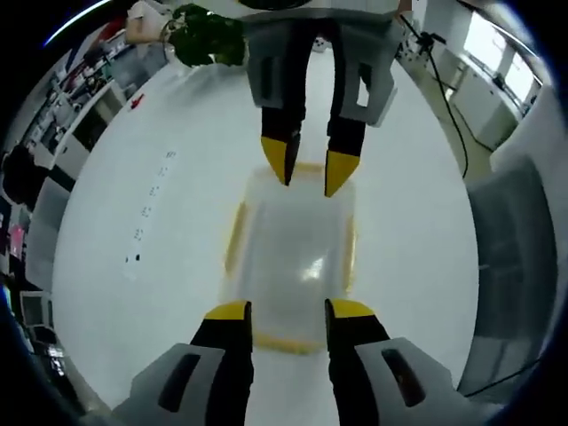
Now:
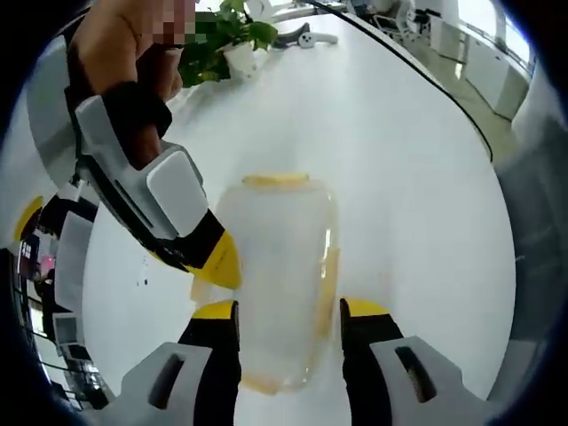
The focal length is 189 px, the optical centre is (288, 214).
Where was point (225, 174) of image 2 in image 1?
[237, 156]
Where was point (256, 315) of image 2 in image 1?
[269, 288]
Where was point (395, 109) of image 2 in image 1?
[392, 126]
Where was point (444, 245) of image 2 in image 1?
[423, 239]
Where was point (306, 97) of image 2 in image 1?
[316, 99]
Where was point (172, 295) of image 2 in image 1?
[172, 272]
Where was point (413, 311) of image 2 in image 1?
[400, 287]
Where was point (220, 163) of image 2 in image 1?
[231, 145]
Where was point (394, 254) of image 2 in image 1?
[386, 240]
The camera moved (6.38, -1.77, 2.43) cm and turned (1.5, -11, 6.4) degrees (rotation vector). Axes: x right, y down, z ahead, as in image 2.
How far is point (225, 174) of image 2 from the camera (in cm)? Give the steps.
In image 1: (237, 156)
Lens distortion: small
Without the rotation = (237, 156) rotated by (-1.5, 11, -6.4) degrees = (269, 167)
Parallax in x = 269 - 225 = 44 px
Pixels from centre = 269 - 288 = -19 px
Depth = (focal length × move right - pixels from centre × move ahead) / parallax = (189 × 6.38 - (-19) × 2.43) / 44 = (1205.82 - (-46.17)) / 44 = 1251.99 / 44 = 28.5 cm
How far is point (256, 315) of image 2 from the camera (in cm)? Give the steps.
In image 1: (269, 288)
Lens distortion: too large to triangulate
Depth by eye ≈ 18.7 cm
